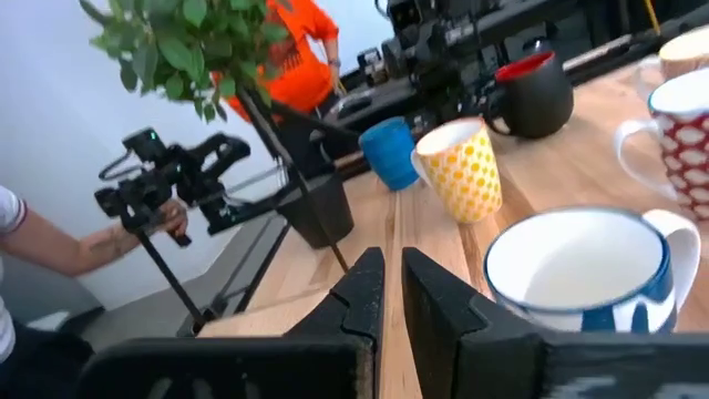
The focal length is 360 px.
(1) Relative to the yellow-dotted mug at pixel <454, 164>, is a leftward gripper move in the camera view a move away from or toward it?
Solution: Away from
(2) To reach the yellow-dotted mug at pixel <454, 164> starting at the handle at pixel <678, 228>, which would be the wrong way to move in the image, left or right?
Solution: Right
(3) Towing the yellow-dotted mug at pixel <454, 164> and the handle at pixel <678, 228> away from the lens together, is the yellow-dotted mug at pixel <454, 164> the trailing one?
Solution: No
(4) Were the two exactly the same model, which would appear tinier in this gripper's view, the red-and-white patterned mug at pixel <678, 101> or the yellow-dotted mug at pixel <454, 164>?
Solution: The yellow-dotted mug
